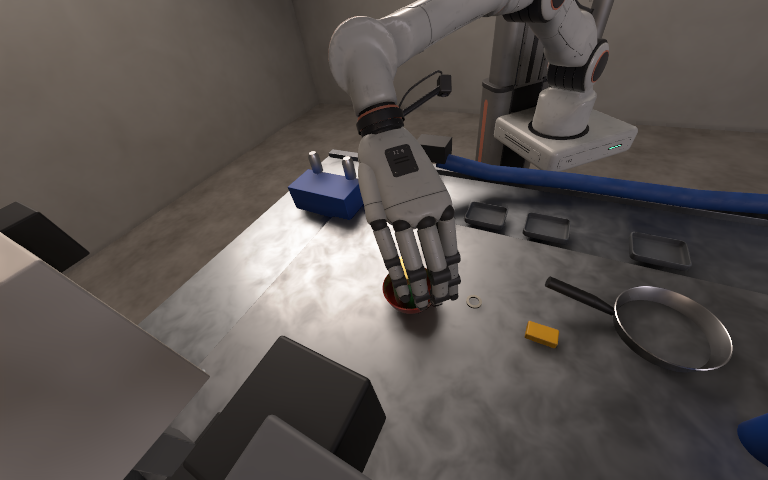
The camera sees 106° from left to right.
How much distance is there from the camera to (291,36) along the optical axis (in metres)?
3.355

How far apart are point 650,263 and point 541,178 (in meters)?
0.299

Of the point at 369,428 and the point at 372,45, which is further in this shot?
the point at 372,45

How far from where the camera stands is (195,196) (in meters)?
2.685

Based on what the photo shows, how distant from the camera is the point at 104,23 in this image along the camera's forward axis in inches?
78.84

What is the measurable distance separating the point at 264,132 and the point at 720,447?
3792 millimetres

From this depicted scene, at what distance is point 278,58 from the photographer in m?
3.275

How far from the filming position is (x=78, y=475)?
0.209 meters

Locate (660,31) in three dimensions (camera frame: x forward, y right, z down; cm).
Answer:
(215.0, 204.2, -153.9)

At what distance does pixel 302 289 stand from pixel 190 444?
348 mm

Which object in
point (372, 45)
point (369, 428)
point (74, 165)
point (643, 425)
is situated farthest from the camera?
point (74, 165)

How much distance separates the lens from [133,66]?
7.192 feet

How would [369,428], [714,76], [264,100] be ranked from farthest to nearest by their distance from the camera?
[264,100]
[714,76]
[369,428]

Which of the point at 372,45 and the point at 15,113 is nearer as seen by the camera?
the point at 372,45

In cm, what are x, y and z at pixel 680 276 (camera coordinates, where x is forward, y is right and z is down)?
(56.5, 57.6, 7.1)

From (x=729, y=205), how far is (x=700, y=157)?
7.429 ft

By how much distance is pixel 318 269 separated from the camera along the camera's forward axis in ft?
2.293

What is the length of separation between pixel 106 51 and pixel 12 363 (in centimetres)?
291.4

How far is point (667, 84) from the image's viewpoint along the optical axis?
2.322m

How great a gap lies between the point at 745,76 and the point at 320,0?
370.1cm

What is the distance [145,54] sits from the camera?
223.7 cm

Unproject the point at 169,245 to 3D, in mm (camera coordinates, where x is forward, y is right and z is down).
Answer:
(2223, -1638, 42)

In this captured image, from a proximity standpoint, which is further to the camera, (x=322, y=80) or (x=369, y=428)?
(x=322, y=80)
